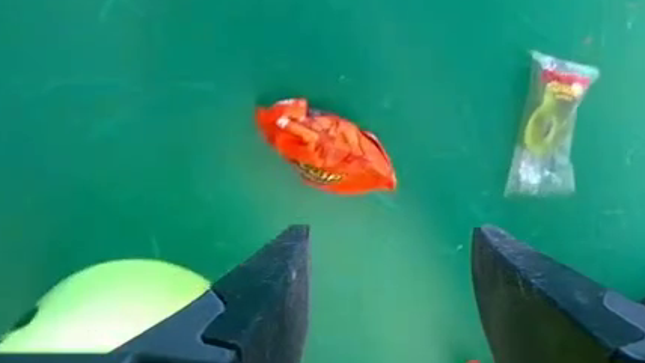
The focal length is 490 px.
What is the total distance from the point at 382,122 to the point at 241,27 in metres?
0.08

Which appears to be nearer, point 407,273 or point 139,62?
point 139,62

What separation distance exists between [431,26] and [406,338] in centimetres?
17.7

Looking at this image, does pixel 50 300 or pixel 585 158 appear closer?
pixel 50 300

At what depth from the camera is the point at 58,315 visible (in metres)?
0.20

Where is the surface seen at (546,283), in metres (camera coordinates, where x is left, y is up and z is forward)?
(-0.035, -0.016, 0.075)

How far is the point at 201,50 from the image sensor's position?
0.22 meters

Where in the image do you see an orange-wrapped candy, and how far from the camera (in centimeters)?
[326, 148], 22.4 centimeters

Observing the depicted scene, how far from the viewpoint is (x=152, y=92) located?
0.23m

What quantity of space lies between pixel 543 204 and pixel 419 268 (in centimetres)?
7.9

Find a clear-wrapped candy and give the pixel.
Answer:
(547, 124)

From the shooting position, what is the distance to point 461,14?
229 mm

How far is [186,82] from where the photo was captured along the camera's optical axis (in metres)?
0.23

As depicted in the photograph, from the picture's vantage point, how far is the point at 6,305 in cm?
25.2

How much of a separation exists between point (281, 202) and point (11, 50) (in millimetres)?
133

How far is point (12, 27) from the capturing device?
0.21 meters

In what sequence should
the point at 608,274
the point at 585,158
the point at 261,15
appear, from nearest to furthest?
the point at 261,15 → the point at 585,158 → the point at 608,274

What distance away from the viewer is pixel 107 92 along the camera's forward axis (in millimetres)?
223

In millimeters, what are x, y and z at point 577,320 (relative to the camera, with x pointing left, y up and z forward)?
(-35, -19, 64)
